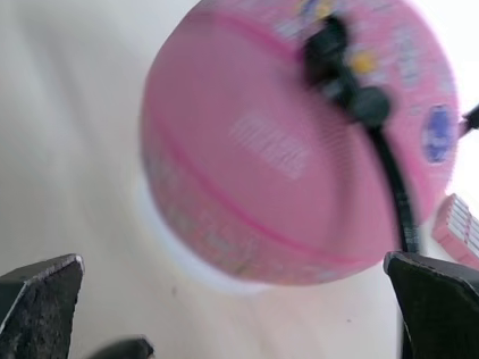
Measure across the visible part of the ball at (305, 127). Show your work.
Physical size ≈ 15.1 cm
Edge pixels: (141, 127), (458, 127)
Size in pixels = 458 - 141 = 317 px
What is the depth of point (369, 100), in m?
0.163
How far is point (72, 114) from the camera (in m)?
0.283
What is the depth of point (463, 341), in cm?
7.2
